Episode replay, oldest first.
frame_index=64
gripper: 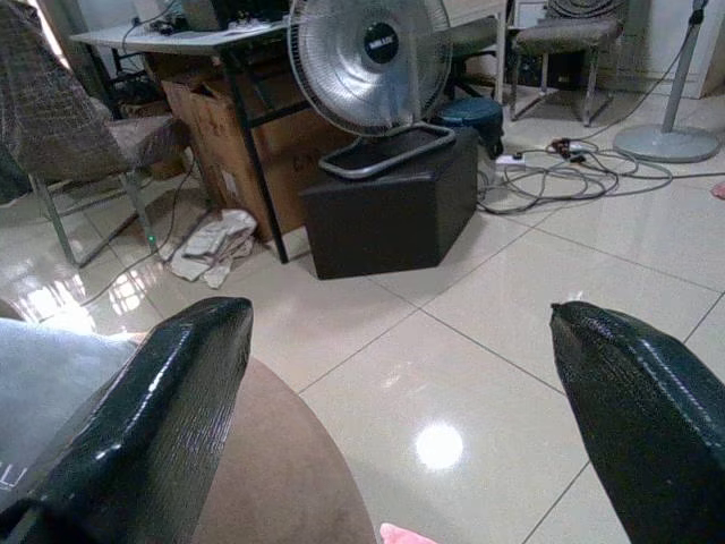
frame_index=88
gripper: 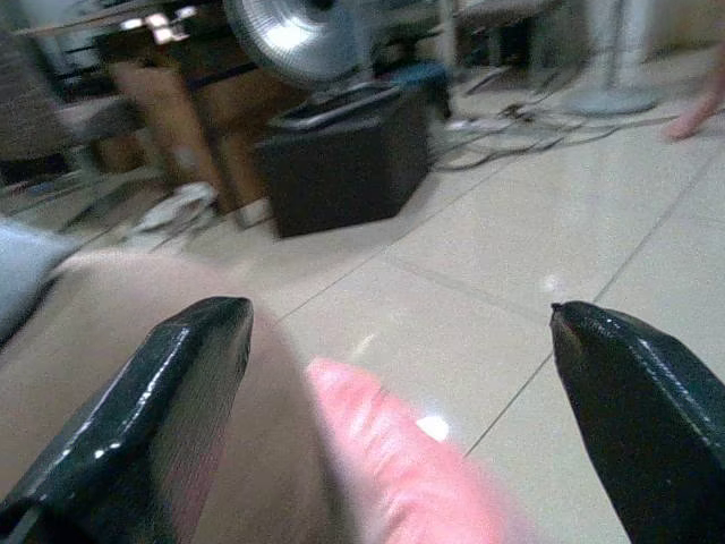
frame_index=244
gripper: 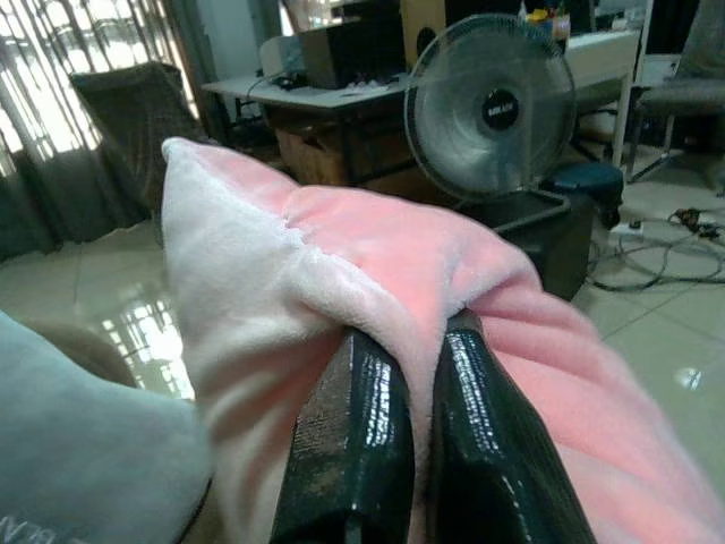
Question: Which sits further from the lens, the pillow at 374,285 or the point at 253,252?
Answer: the point at 253,252

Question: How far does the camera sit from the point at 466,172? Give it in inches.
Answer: 43.5 in

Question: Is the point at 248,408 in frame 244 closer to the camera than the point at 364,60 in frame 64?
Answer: yep

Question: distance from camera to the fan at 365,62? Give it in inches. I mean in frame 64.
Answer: 44.5 in

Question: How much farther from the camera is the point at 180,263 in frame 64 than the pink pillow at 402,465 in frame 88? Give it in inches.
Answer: 44.6 in

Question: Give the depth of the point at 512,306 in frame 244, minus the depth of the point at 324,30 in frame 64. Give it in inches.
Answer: -38.4 in

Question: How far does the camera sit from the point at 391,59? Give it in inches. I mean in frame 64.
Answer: 44.5 in

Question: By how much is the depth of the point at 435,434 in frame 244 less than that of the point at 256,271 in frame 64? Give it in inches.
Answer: 53.3 in

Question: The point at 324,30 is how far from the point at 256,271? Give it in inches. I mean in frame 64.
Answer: 27.7 in

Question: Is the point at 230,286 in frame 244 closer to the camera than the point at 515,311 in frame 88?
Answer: yep

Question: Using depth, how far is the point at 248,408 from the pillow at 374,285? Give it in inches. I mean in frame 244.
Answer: 2.1 in

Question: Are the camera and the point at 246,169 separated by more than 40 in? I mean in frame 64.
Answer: yep

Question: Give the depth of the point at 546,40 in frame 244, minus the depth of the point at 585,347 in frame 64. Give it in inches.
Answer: 38.5 in

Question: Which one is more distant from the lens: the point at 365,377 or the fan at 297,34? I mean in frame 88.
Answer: the fan at 297,34

